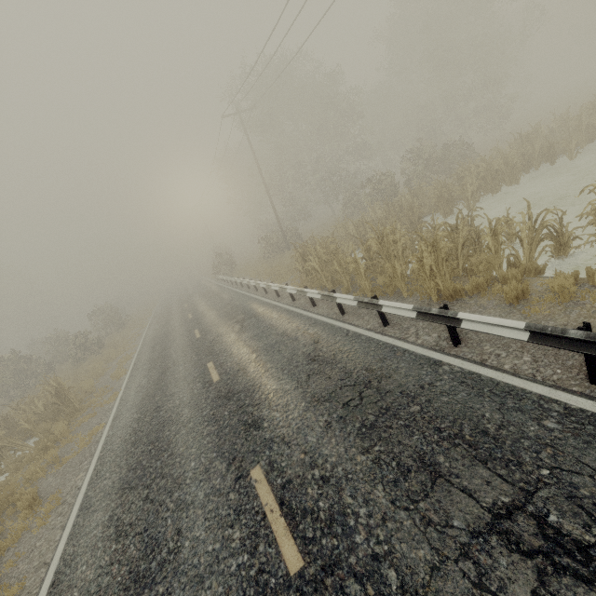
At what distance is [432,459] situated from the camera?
11.8 feet

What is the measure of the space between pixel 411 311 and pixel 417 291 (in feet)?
8.47

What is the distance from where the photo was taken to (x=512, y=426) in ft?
11.7

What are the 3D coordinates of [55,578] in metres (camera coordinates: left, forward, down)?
(3.89, 4.77, 4.50)

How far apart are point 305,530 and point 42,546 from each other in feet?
20.1

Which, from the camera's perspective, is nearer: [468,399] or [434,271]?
[468,399]

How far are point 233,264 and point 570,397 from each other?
107 ft

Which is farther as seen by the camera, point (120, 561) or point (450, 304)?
point (450, 304)

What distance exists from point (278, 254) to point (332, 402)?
21.2 meters

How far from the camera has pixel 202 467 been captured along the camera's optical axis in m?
5.38

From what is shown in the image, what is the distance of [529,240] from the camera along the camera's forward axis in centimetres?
696

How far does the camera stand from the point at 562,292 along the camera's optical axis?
5.35m

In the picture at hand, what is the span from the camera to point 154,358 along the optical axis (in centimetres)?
1440

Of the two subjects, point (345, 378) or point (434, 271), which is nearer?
point (345, 378)

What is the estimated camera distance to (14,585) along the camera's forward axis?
5309 millimetres

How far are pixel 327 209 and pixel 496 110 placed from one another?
26337 millimetres

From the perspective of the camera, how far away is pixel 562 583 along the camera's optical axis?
228 cm

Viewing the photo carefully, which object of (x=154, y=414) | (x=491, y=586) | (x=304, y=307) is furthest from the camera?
(x=304, y=307)

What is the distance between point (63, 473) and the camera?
8344 millimetres

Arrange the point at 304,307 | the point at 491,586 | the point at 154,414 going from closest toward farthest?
the point at 491,586, the point at 154,414, the point at 304,307

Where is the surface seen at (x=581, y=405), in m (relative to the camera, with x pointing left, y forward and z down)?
(-3.30, 3.47, 1.25)

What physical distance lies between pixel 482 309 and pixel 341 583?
5474 mm

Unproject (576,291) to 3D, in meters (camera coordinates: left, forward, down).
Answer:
(-5.11, 5.46, -0.11)
